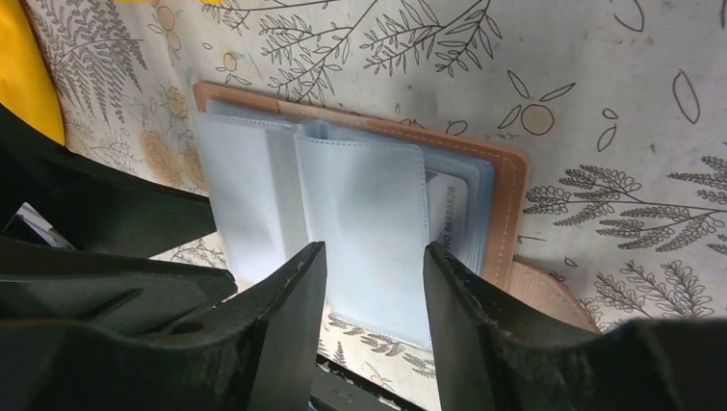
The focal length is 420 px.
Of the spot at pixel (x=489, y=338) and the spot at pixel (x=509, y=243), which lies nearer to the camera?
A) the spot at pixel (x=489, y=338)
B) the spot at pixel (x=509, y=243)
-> A)
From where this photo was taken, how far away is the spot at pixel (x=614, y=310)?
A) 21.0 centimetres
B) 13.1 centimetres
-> B)
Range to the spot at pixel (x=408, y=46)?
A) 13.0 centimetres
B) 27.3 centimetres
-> A)
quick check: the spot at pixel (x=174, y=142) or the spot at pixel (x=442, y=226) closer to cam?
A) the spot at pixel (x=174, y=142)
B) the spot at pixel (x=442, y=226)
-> B)
